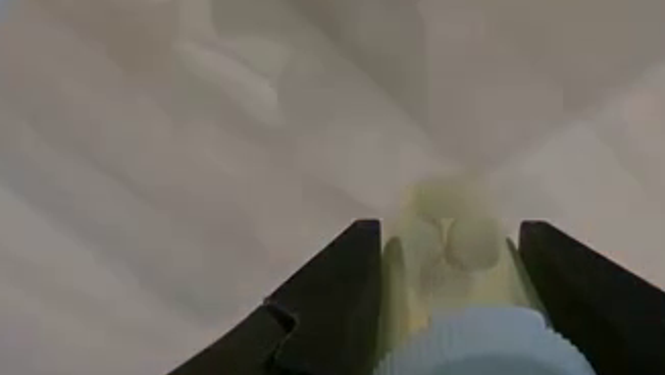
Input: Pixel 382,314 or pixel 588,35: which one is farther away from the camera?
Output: pixel 588,35
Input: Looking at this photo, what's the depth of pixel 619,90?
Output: 149 mm
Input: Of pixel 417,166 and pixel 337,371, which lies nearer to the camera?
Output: pixel 337,371
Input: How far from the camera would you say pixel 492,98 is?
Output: 148 mm
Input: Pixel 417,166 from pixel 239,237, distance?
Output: 47 mm
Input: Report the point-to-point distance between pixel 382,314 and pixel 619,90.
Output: 99 mm
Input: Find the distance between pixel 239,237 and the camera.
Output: 166 mm
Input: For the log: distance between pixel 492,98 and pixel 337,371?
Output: 99 mm
